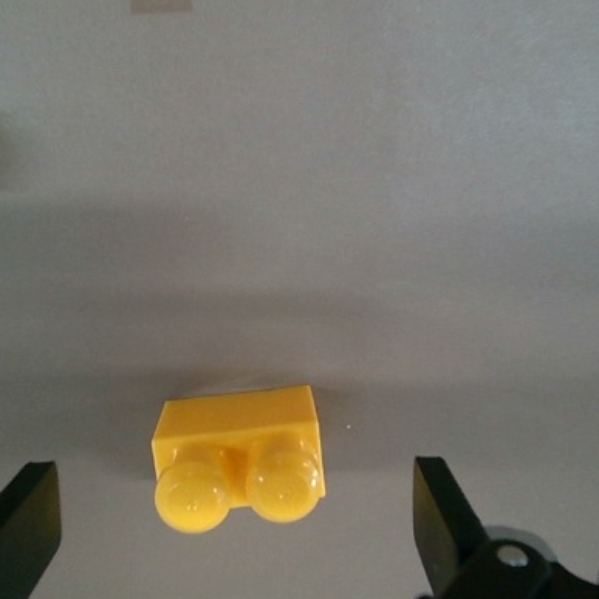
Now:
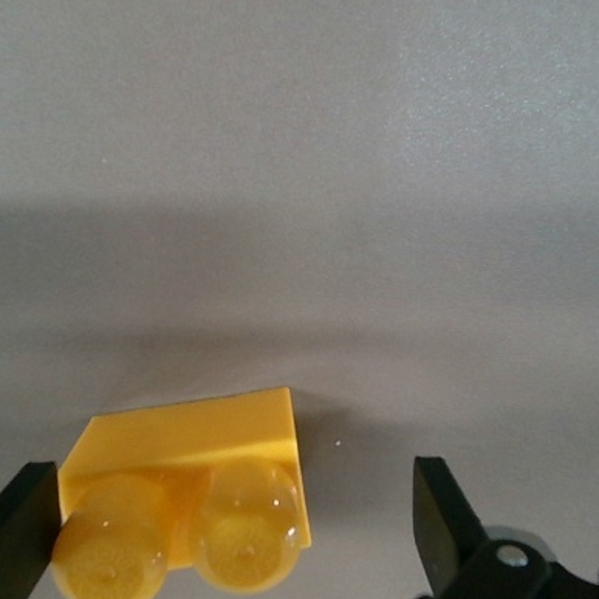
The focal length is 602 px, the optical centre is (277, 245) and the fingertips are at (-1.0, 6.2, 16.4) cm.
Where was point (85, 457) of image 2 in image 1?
[167, 427]
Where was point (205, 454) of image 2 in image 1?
[251, 429]
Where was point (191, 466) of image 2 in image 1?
[243, 436]
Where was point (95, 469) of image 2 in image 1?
[174, 436]
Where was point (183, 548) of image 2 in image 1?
[241, 492]
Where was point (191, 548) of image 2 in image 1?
[246, 492]
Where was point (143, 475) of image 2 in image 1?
[209, 443]
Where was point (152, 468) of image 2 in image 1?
[215, 436]
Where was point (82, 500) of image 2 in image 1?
[170, 458]
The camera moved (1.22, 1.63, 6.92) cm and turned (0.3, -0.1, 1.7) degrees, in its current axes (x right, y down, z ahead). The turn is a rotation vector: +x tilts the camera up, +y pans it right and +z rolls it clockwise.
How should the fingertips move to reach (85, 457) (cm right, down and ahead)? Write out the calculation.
Match in image 1: (167, 427)
Lens distortion: small
With the camera's turn undone = (167, 427) rotated by (-0.3, 0.1, -1.7) degrees = (173, 434)
Disparity in x = 173 − 85 = 88 px
Pixels from centre = 173 − 277 = -104 px
Depth = (focal length × move right − pixels from centre × move ahead) ÷ disparity = (602 × 1.22 − (-104) × 6.92) ÷ 88 = (734.44 − (-719.68)) ÷ 88 = 1454.12 ÷ 88 = 16.5 cm
Right of the camera = (x − centre x) × depth ÷ focal length = (85 − 277) × 16.5 ÷ 602 = -5.3 cm
Down from the camera = (y − centre y) × depth ÷ focal length = (457 − 245) × 16.5 ÷ 602 = 5.8 cm
From the fingertips = (right, down, depth) − fingertips = (-5.3, 5.8, 16.5) − (-1.0, 6.2, 16.4) = (-4.3, -0.4, 0.1) cm
Between the fingers? maybe
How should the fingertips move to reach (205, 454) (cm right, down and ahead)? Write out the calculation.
Match in image 1: (251, 429)
Lens distortion: small
With the camera's turn undone = (251, 429) rotated by (-0.3, 0.1, -1.7) degrees = (258, 433)
Disparity in x = 258 − 205 = 53 px
Pixels from centre = 258 − 277 = -19 px
Depth = (focal length × move right − pixels from centre × move ahead) ÷ disparity = (602 × 1.22 − (-19) × 6.92) ÷ 53 = (734.44 − (-131.48)) ÷ 53 = 865.92 ÷ 53 = 16.3 cm
Right of the camera = (x − centre x) × depth ÷ focal length = (205 − 277) × 16.3 ÷ 602 = -1.9 cm
Down from the camera = (y − centre y) × depth ÷ focal length = (454 − 245) × 16.3 ÷ 602 = 5.7 cm
From the fingertips = (right, down, depth) − fingertips = (-1.9, 5.7, 16.3) − (-1.0, 6.2, 16.4) = (-0.9, -0.5, -0.1) cm
Between the fingers? yes
